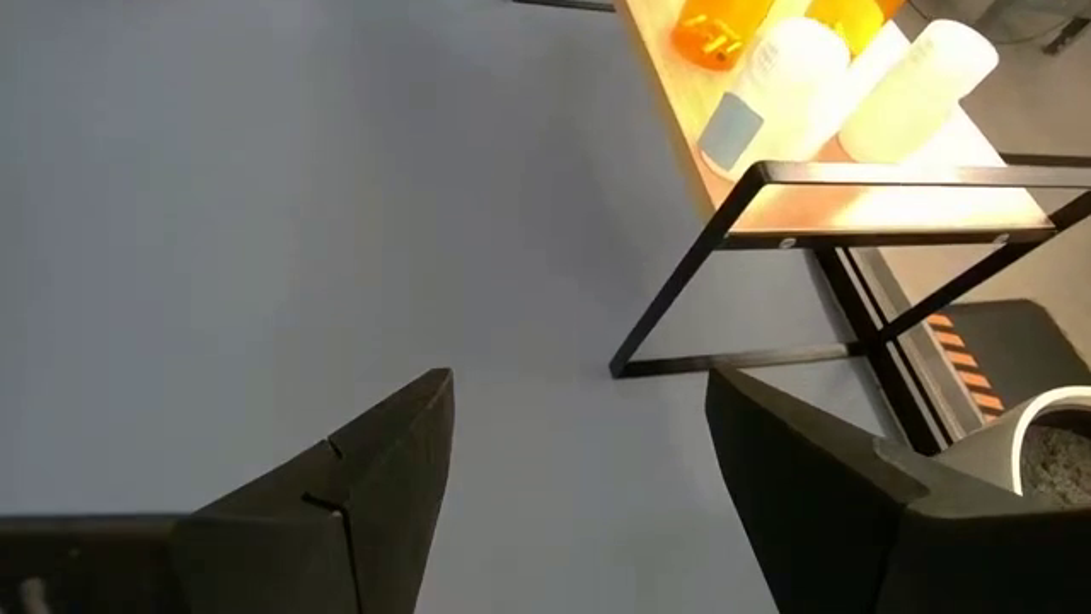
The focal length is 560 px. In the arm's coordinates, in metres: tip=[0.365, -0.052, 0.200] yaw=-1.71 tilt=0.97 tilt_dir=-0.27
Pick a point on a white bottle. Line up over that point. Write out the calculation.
White bottle: at (948, 60)
Where the gripper would land: (485, 568)
Offset right in the picture ≈ 0.162 m
Offset up in the picture ≈ 0.167 m
Picture right, in the arm's axes = (cos(yaw), sin(yaw)) = (cos(-1.71), sin(-1.71)) = (-0.139, -0.990)
Picture up, in the arm's axes = (-sin(yaw), cos(yaw)) = (0.990, -0.139)
Move = offset right × picture right + offset up × picture up = 0.162 × (-0.139, -0.990) + 0.167 × (0.990, -0.139) = (0.143, -0.184) m
Goal = tip + move = (0.365, -0.052) + (0.143, -0.184) = (0.508, -0.236) m
Distance to move = √(0.143² + (-0.184)²) = 0.233 m
Already lined up (within 0.02 m)? 0.233 ≥ 0.02, so no
